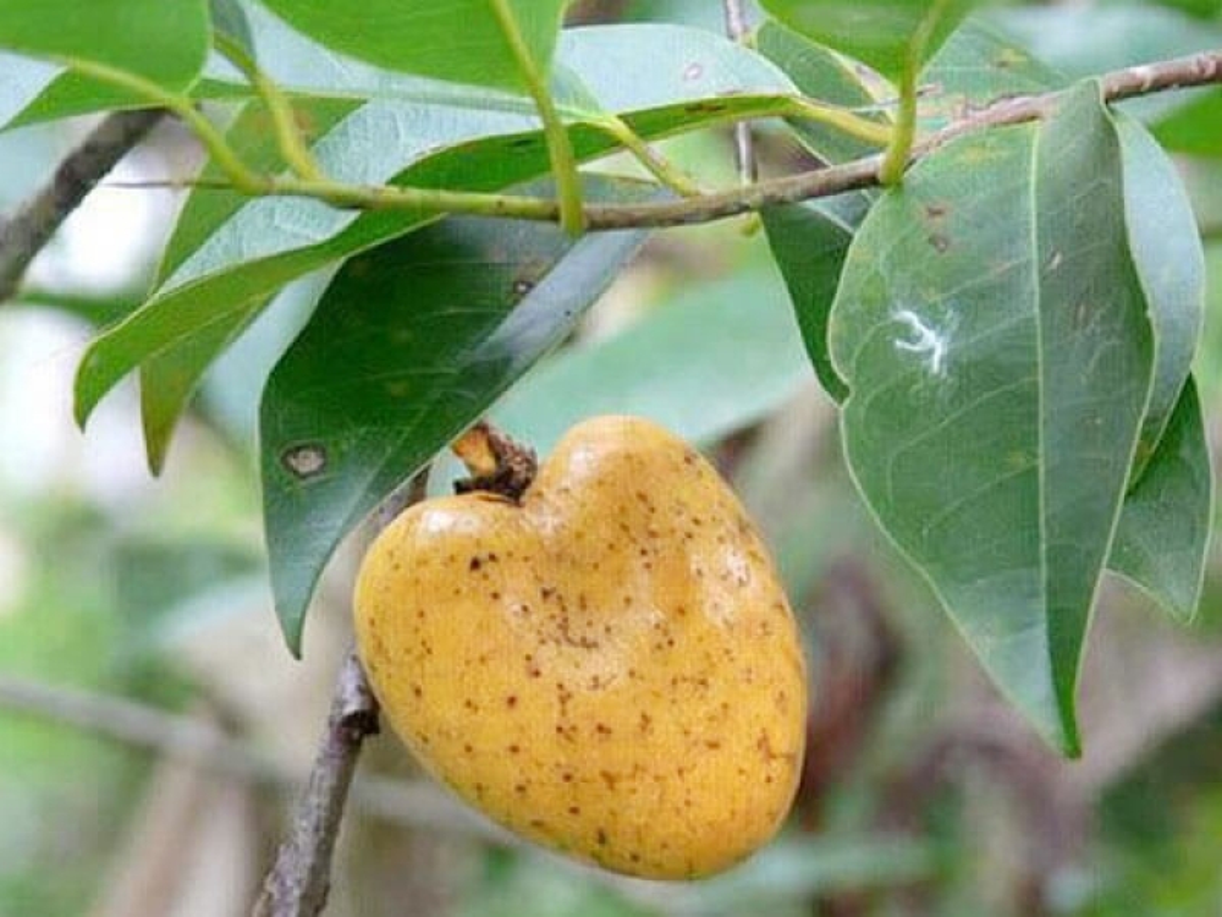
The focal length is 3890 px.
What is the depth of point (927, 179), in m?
0.594
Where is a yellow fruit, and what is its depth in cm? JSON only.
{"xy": [594, 656], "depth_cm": 60.0}
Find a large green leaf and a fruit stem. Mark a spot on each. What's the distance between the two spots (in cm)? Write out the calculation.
Large green leaf: pixel (376, 156), depth ≈ 65.0 cm
Fruit stem: pixel (494, 462), depth ≈ 64.9 cm
Difference across the image ≈ 5.5 cm
Depth difference = 65.0 - 64.9 = 0.1 cm
Distance = √(difference across the image² + depth difference²) = √(5.5² + 0.1²) = 5.5 cm
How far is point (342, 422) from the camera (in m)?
0.660
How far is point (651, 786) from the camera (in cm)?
59.9
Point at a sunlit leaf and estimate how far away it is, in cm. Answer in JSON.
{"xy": [1001, 387], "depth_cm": 58.7}
